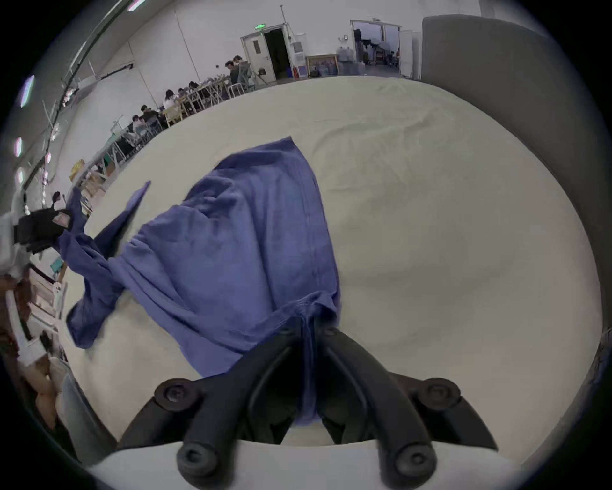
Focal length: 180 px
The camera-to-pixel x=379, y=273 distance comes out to 14cm.
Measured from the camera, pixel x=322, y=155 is 23cm away.
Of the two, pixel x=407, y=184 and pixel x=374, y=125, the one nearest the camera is pixel x=407, y=184.
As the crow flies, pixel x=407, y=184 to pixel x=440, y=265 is 10cm.
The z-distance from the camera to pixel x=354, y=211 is 17cm.
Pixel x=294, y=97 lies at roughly 49cm from the camera.
